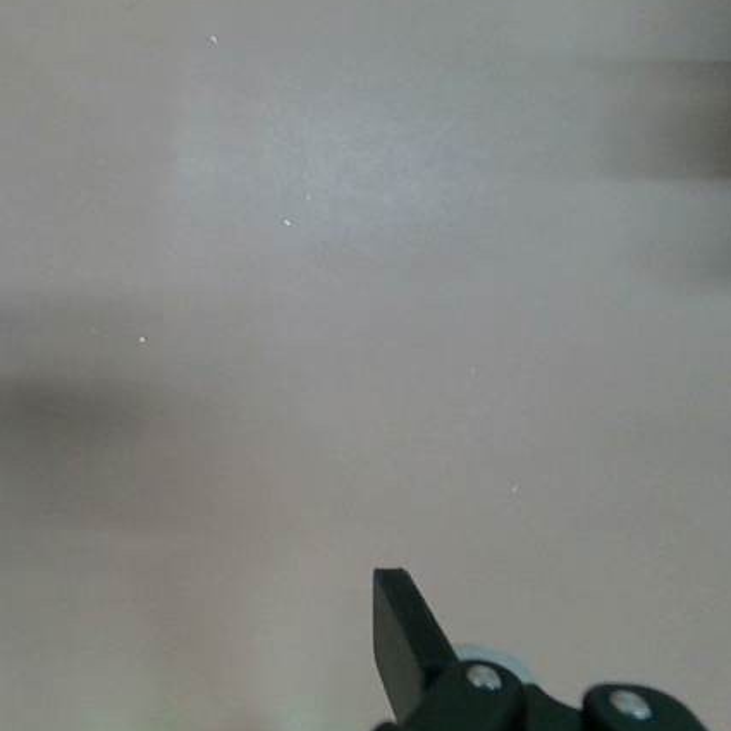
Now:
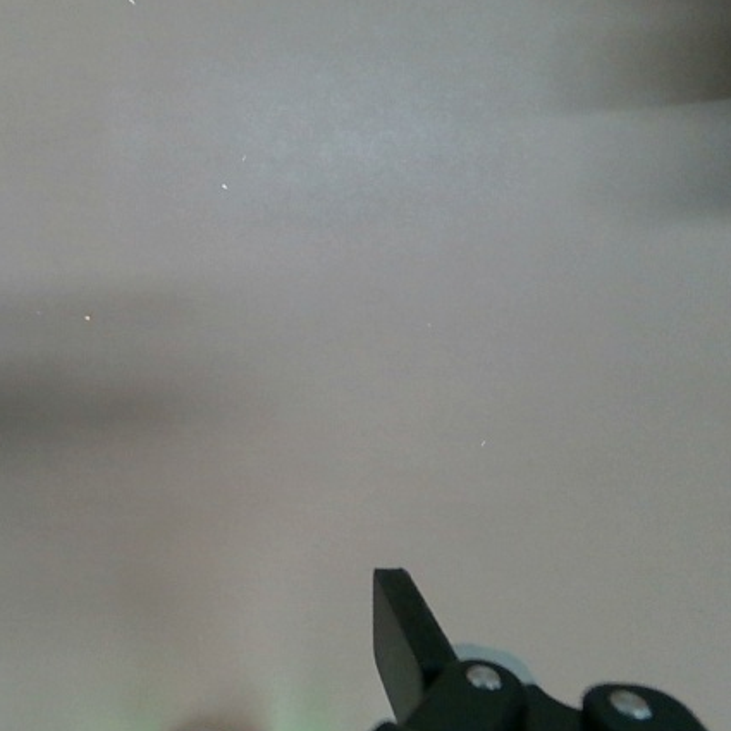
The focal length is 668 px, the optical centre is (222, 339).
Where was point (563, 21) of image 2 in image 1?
[620, 93]
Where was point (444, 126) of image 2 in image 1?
[501, 182]
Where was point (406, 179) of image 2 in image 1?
[461, 229]
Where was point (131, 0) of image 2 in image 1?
[213, 39]
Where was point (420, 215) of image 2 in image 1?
[472, 265]
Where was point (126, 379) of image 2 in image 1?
[174, 401]
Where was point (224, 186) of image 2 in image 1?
[287, 222]
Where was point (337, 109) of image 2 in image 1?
[402, 157]
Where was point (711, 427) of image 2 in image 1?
out of view
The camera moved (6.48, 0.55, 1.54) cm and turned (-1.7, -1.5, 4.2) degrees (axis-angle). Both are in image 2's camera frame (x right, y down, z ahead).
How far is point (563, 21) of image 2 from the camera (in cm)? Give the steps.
In image 1: (620, 93)
Lens distortion: small
Corrected for the turn = (620, 93) rotated by (1.7, 1.5, -4.2) degrees = (629, 36)
Parallax in x = 629 - 563 = 66 px
Pixels from centre = 629 - 222 = 407 px
Depth = (focal length * move right - pixels from centre * move ahead) / parallax = (668 * 6.48 - 407 * 1.54) / 66 = (4328.64 - 626.78) / 66 = 3701.86 / 66 = 56.1 cm
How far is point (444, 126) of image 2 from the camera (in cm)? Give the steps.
In image 1: (501, 182)
Lens distortion: small
Corrected for the turn = (501, 182) rotated by (1.7, 1.5, -4.2) degrees = (511, 138)
Parallax in x = 511 - 444 = 67 px
Pixels from centre = 511 - 222 = 289 px
Depth = (focal length * move right - pixels from centre * move ahead) / parallax = (668 * 6.48 - 289 * 1.54) / 67 = (4328.64 - 445.06) / 67 = 3883.58 / 67 = 58.0 cm
